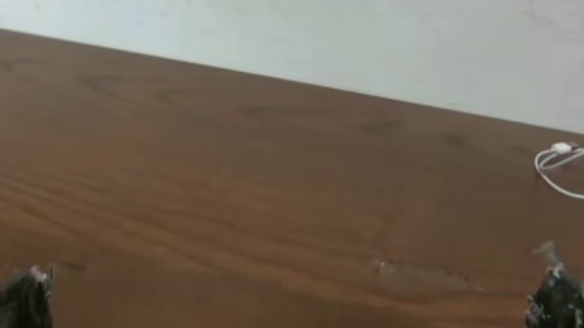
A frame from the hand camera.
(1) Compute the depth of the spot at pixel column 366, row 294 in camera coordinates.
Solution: 33.8 cm
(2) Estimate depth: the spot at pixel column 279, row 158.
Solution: 47.1 cm
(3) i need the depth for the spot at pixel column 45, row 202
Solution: 37.6 cm
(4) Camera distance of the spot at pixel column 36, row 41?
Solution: 65.0 cm
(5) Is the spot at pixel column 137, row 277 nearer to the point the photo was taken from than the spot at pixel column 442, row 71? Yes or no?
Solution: Yes
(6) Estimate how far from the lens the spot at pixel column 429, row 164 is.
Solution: 49.5 cm
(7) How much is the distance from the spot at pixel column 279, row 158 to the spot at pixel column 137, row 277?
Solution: 19.1 cm
